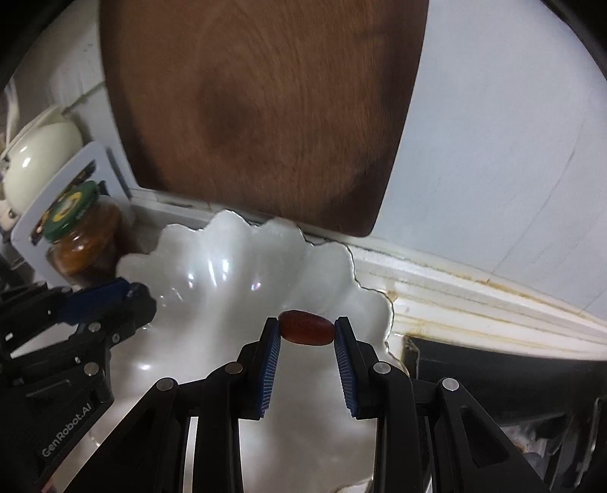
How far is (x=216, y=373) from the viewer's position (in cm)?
7.3

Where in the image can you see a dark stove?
[511,383]

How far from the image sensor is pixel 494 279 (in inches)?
7.96

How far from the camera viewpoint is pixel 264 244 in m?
0.230

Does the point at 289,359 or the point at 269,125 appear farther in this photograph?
the point at 289,359

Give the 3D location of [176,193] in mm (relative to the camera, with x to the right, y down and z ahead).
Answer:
(-133, -69, 205)

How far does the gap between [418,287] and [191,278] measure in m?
0.244

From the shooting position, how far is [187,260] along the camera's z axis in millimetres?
221

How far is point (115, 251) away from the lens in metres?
0.178

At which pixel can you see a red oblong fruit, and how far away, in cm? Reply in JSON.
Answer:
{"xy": [306, 328], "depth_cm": 11.4}

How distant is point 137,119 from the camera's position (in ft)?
0.463

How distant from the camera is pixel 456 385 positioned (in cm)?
6.2

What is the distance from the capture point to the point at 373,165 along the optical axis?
0.127 meters

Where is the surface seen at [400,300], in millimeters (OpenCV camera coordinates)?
(105, 45, 248)

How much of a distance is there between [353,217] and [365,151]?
0.052 meters

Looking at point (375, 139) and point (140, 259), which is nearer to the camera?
point (375, 139)

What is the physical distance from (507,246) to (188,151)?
30.2cm

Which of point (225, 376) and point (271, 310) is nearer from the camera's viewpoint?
point (225, 376)

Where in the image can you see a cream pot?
[38, 159]

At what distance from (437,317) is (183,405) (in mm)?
259
